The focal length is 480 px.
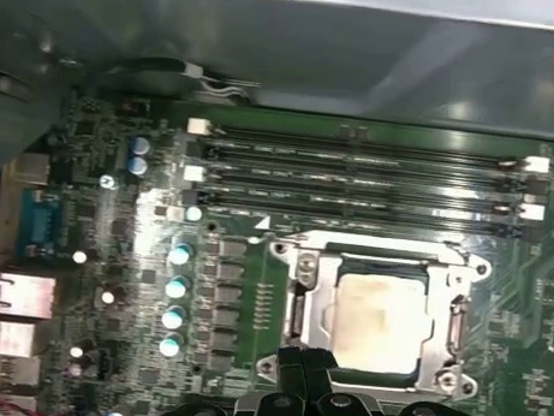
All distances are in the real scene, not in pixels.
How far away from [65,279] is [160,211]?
0.049 metres

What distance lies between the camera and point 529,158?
0.674 ft

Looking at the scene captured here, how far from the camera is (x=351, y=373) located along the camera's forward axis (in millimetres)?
218

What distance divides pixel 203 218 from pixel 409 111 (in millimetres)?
102

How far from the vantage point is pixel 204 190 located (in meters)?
0.206

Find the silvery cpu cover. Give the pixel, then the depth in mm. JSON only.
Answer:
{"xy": [381, 322], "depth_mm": 216}

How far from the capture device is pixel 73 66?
0.545ft

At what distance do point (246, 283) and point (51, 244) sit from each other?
0.091 m

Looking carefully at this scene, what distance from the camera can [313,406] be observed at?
116 mm

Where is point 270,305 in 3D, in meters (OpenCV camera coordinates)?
(-0.003, 0.045, 0.222)

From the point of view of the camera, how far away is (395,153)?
219mm

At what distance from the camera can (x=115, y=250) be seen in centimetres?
22.0

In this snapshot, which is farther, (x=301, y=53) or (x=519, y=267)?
(x=519, y=267)

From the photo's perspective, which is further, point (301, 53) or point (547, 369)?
point (547, 369)

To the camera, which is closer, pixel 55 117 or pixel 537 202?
pixel 55 117

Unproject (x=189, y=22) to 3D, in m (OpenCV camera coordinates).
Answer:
(-0.024, -0.051, 0.128)

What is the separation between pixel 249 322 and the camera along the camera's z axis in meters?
0.222

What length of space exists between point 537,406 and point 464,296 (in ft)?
0.215
